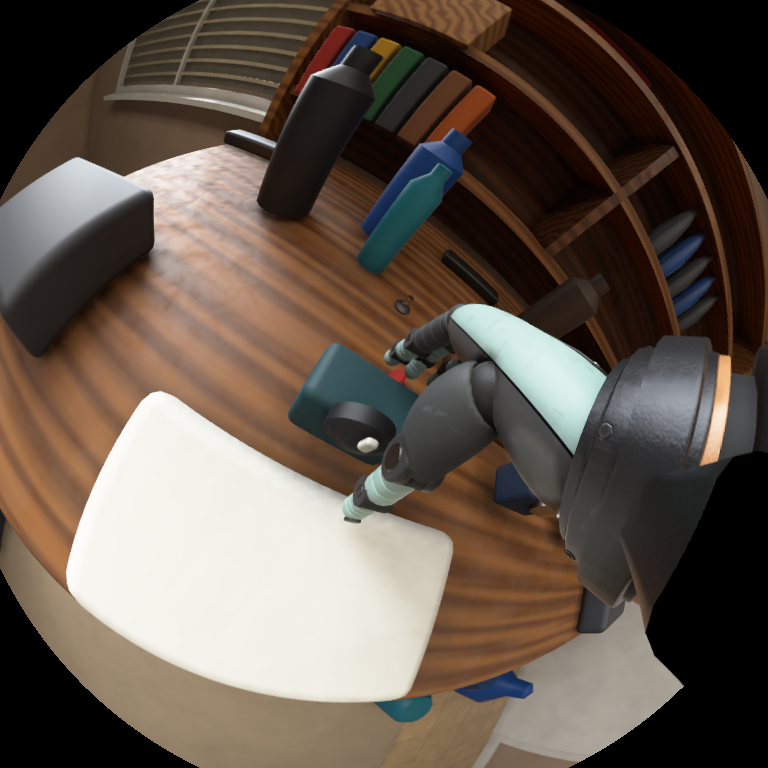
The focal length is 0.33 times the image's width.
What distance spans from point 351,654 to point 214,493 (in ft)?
0.469

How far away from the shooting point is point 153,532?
8.5 centimetres

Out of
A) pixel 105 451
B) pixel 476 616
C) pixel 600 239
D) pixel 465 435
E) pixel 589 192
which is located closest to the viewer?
pixel 465 435

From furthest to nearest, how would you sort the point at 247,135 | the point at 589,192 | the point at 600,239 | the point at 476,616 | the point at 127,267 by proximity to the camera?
1. the point at 600,239
2. the point at 589,192
3. the point at 247,135
4. the point at 476,616
5. the point at 127,267

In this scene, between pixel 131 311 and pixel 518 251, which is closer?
pixel 131 311

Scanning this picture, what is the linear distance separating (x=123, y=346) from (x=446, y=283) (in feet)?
1.817

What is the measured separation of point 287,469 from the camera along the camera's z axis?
15.7cm

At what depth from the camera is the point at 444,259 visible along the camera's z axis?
0.540 m

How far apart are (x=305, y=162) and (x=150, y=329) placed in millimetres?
287

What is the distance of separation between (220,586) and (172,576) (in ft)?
0.097

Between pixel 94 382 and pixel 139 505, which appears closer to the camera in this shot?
pixel 139 505

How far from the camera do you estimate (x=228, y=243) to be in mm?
260

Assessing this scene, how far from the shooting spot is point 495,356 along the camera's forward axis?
7.3 cm

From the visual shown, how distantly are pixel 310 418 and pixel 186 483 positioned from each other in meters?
0.093

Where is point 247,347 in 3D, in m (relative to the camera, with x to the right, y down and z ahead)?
(-0.134, -0.036, 0.227)

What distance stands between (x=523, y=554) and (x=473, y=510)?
0.154m

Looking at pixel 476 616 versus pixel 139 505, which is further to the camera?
pixel 476 616

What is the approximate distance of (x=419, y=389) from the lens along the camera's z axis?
0.328 metres

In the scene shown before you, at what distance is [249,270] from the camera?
26.3cm

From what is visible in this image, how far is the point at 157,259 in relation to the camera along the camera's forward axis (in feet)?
0.639

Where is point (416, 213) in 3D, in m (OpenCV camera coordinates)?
(0.043, -0.225, 0.286)

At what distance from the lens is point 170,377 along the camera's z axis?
6.78 inches

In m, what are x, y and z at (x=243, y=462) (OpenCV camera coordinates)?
(-0.086, 0.048, 0.136)
